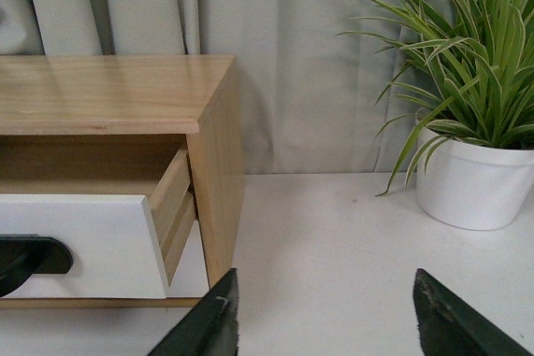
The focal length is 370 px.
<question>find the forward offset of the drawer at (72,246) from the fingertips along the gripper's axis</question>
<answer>3.9 inches ahead.</answer>
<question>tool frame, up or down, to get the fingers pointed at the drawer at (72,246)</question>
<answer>You'd move down.</answer>
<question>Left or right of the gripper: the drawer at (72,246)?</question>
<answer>Easy: left.</answer>
